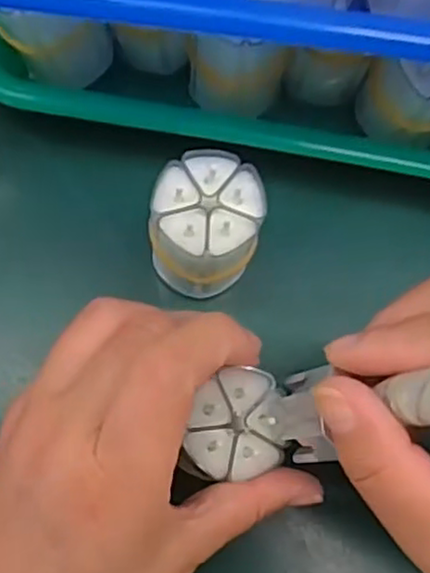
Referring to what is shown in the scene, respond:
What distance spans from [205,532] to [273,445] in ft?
0.124

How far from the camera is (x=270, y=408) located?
0.751 feet

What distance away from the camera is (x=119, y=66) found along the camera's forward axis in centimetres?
31.1

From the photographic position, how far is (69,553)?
0.612 feet

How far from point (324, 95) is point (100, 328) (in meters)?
0.163

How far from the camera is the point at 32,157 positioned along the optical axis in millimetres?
334

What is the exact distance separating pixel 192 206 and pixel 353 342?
0.254 feet

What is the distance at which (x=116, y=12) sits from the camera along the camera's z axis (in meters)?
0.248

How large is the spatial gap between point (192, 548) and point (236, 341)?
0.074 metres

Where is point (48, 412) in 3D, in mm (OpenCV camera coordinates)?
(-52, 39, 204)

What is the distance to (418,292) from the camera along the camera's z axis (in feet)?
0.677

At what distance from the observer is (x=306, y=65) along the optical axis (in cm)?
30.5

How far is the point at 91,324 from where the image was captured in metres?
0.219

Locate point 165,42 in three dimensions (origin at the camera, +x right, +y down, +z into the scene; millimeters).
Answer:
(-21, -98, 303)

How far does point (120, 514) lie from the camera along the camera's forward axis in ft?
0.605

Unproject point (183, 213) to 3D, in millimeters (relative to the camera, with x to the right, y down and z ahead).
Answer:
(-12, -24, 244)

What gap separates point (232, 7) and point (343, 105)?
88 mm
